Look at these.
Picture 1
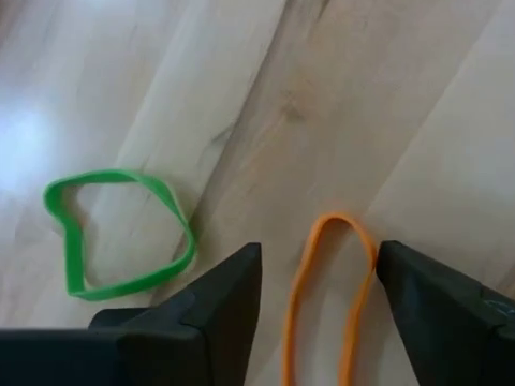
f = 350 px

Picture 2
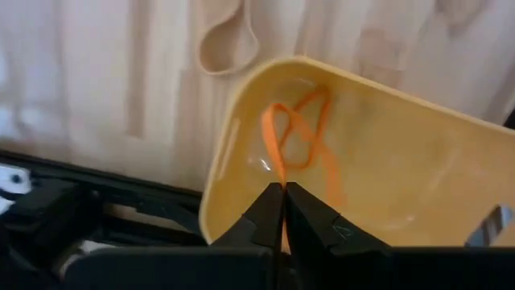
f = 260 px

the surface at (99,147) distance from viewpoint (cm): 24.4
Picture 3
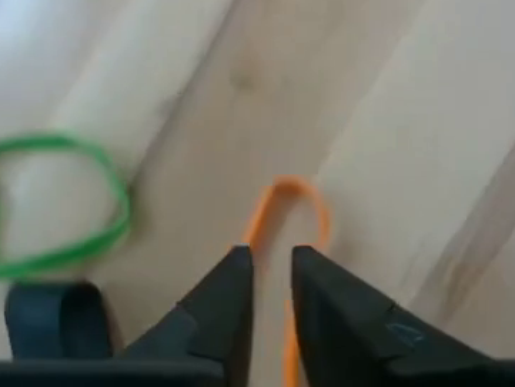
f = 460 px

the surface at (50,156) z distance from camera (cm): 15.5
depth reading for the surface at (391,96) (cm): 14.5
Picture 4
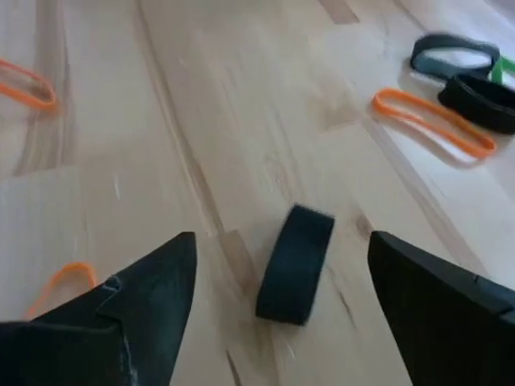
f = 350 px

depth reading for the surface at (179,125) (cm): 20.3
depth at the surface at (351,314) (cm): 15.2
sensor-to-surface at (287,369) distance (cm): 13.8
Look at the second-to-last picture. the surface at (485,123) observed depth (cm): 14.1
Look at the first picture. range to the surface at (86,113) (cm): 12.2
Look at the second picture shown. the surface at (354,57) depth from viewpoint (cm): 20.5
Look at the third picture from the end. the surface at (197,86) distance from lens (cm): 21.8
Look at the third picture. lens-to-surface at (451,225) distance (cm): 13.9
